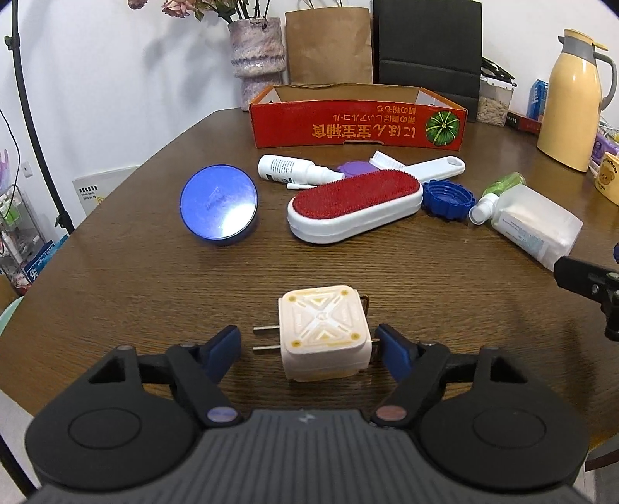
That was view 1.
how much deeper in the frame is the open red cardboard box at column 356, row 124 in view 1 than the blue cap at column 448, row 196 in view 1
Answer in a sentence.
The depth gap between the blue cap at column 448, row 196 in view 1 and the farther open red cardboard box at column 356, row 124 in view 1 is 124 mm.

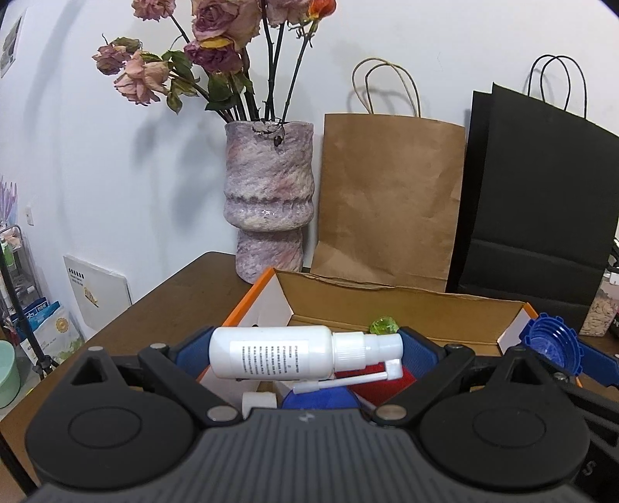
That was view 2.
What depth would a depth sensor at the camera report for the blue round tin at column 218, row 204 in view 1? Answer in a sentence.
The estimated depth of the blue round tin at column 218, row 204 in view 1 from the camera is 223 mm.

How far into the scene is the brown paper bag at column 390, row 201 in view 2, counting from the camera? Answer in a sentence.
The brown paper bag at column 390, row 201 in view 2 lies at roughly 372 mm from the camera.

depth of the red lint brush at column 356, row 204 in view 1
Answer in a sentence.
The distance between the lens and the red lint brush at column 356, row 204 in view 1 is 221 mm.

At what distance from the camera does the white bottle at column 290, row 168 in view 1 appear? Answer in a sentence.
The white bottle at column 290, row 168 in view 1 sits 290 mm from the camera.

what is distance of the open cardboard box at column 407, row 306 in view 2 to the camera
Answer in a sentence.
The range from the camera to the open cardboard box at column 407, row 306 in view 2 is 321 mm.

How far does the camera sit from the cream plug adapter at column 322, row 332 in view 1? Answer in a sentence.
Measured from the camera, the cream plug adapter at column 322, row 332 in view 1 is 131 mm away.

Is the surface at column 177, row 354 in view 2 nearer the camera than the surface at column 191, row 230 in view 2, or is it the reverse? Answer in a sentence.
Depth-wise, of the surface at column 177, row 354 in view 2 and the surface at column 191, row 230 in view 2, the nearer is the surface at column 177, row 354 in view 2.

